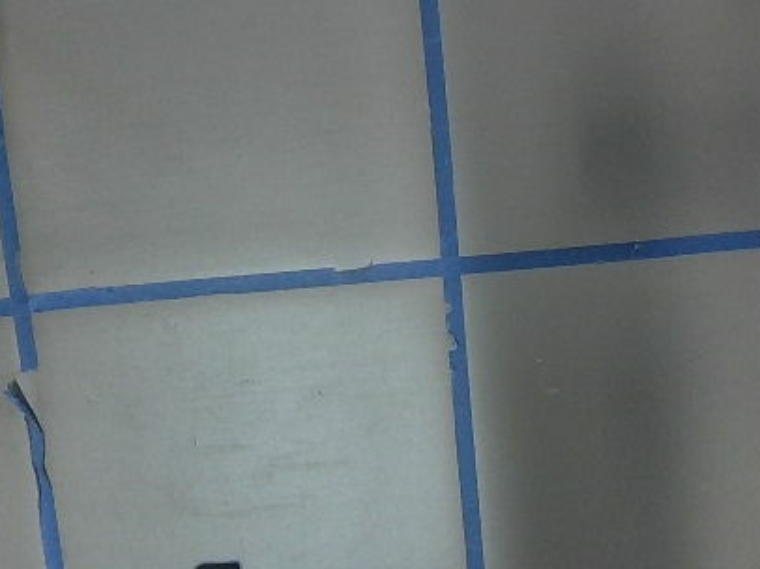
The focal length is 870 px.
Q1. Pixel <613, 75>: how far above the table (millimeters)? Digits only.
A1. 0

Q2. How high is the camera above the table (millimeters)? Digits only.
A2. 471

